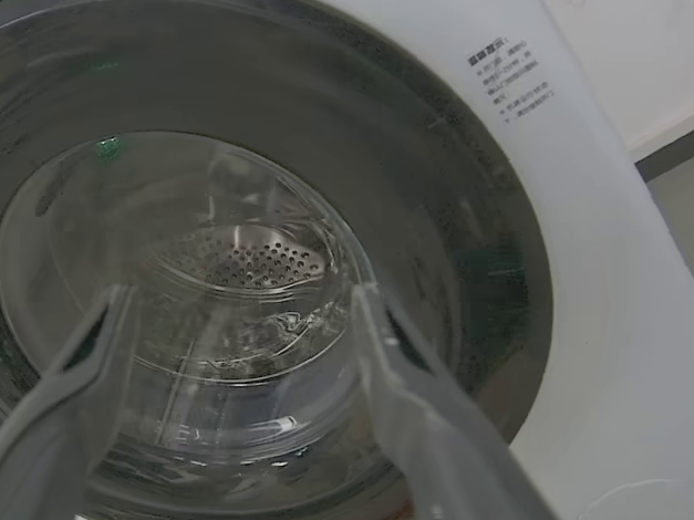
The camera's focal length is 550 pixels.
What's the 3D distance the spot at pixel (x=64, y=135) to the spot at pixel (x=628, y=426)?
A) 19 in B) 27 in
A) 19 in
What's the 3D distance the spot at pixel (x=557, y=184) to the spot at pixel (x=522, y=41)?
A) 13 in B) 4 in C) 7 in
B) 4 in
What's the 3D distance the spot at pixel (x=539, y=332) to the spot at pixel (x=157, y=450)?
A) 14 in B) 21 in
A) 14 in
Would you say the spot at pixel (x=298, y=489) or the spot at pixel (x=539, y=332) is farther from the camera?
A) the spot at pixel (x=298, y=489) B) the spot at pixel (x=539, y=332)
A) the spot at pixel (x=298, y=489)
